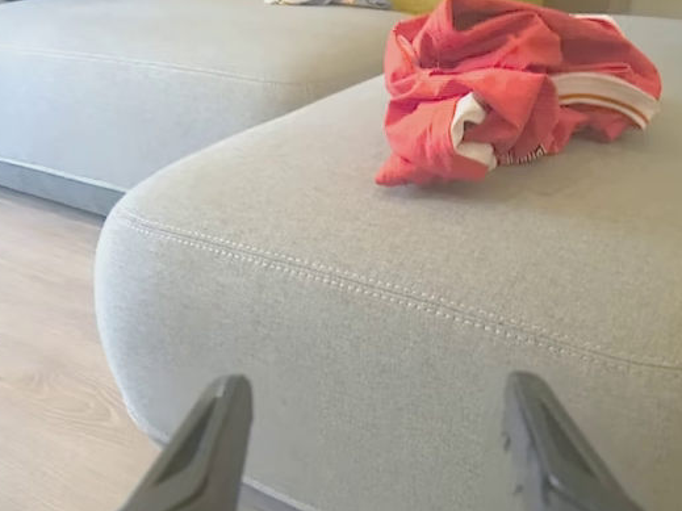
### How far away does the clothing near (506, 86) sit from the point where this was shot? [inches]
17.7 in

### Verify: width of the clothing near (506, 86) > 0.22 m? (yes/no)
No

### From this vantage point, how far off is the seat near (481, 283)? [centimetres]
41.1 cm

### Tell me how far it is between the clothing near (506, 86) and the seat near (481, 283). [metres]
0.147 m

